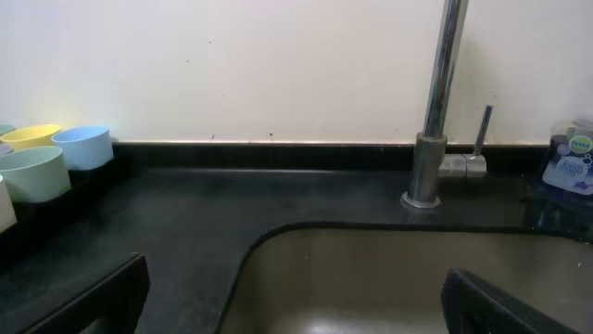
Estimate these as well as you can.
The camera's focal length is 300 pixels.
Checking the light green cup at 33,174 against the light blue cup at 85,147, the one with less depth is the light green cup.
